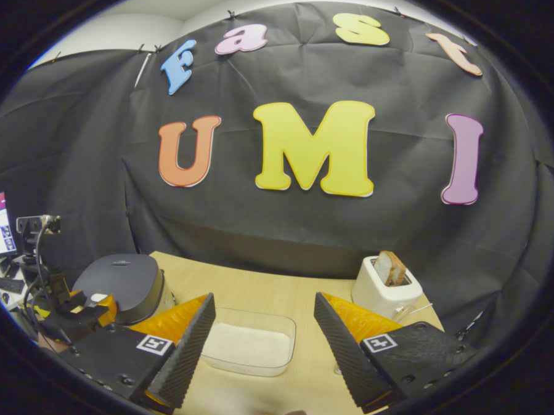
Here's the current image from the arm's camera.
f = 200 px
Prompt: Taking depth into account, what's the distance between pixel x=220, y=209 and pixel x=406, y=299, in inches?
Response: The distance is about 25.4 in.

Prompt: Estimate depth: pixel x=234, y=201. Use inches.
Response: Somewhere near 25.6 in.

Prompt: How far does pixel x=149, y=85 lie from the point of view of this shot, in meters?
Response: 0.652 m or so.

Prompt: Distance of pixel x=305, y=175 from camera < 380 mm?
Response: Nope

